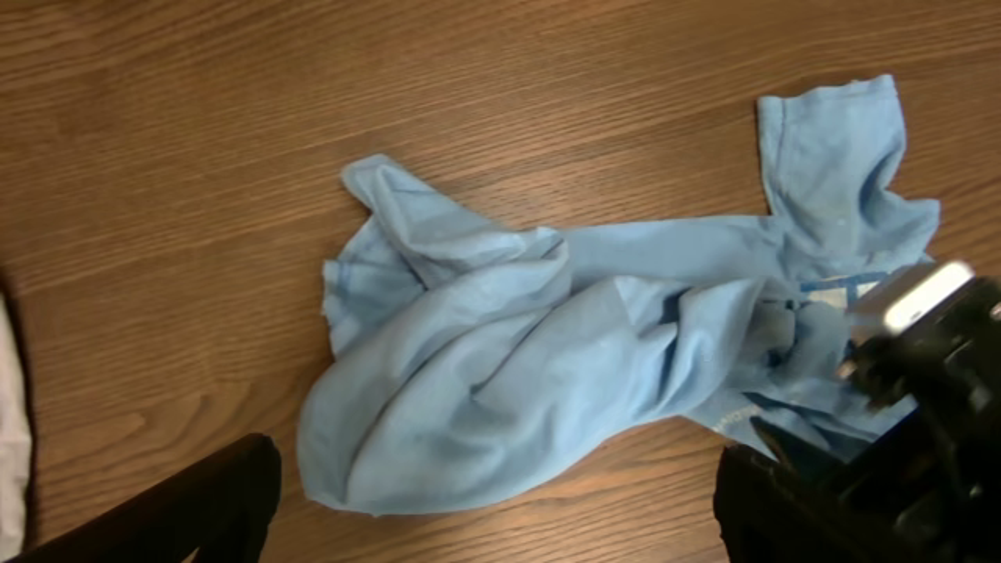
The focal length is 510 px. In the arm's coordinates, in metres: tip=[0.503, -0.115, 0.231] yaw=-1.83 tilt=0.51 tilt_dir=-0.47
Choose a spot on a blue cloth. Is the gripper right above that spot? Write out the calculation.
Blue cloth: at (534, 338)
Spot straight below the gripper: (459, 355)
Error right in the image ≈ 0.044 m
Error up in the image ≈ 0.010 m
Image right, in the arm's axes = (cos(yaw), sin(yaw)) = (cos(-1.83), sin(-1.83)) = (-0.256, -0.967)
Image up, in the arm's axes = (-sin(yaw), cos(yaw)) = (0.967, -0.256)
Move = error right × image right + error up × image up = 0.044 × (-0.256, -0.967) + 0.010 × (0.967, -0.256) = (-0.002, -0.045) m
Target = tip + move = (0.503, -0.115) + (-0.002, -0.045) = (0.501, -0.160) m
Distance to move = √((-0.002)² + (-0.045)²) = 0.045 m
Lined up (within 0.02 m)? 0.045 ≥ 0.02, so no
